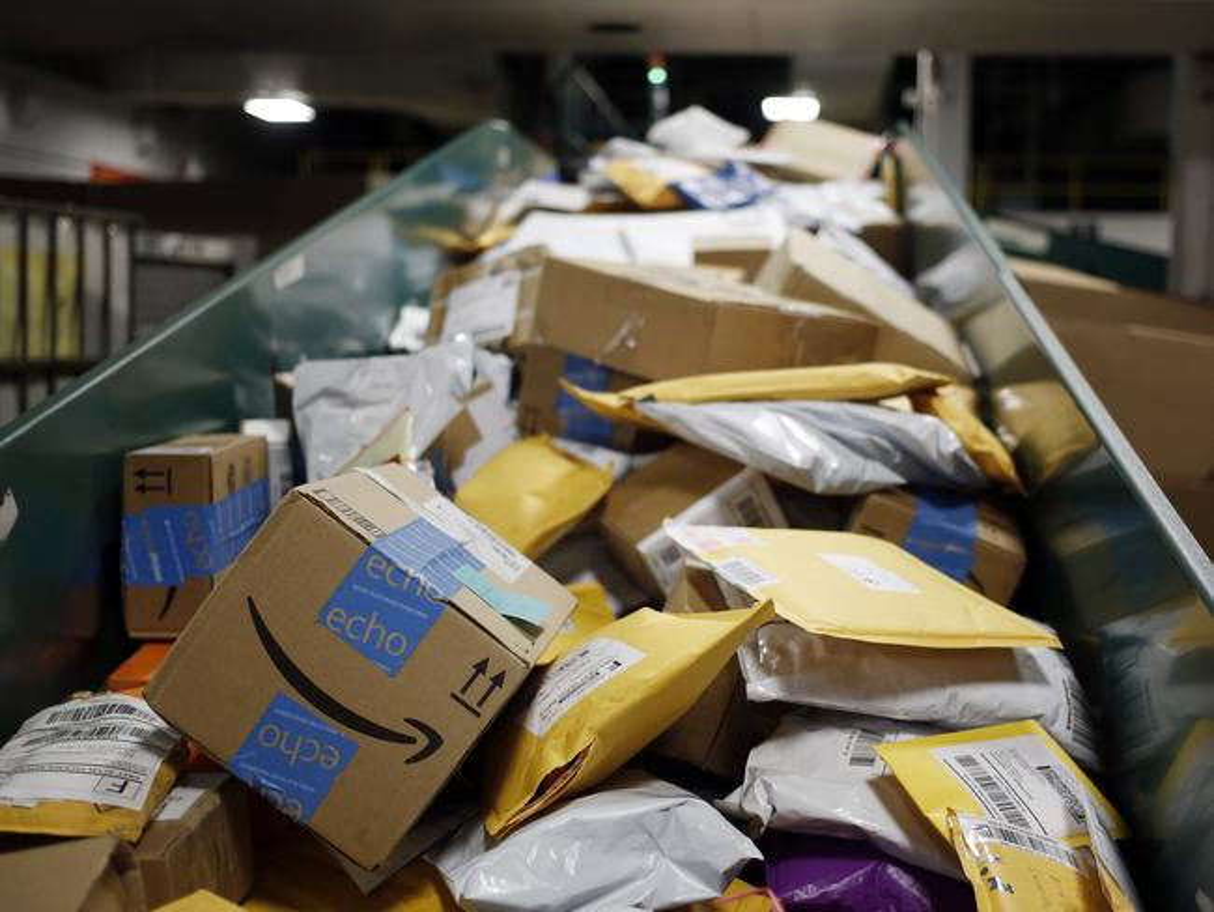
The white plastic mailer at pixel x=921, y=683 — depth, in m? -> 1.167 m
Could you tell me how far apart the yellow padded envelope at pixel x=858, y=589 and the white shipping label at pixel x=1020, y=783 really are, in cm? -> 18.5 cm
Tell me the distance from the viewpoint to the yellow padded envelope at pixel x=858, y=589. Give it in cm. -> 120.3 cm
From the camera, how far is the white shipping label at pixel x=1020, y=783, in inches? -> 43.0 in
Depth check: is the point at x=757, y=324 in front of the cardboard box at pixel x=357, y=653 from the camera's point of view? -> No
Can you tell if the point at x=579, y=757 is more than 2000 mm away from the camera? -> No
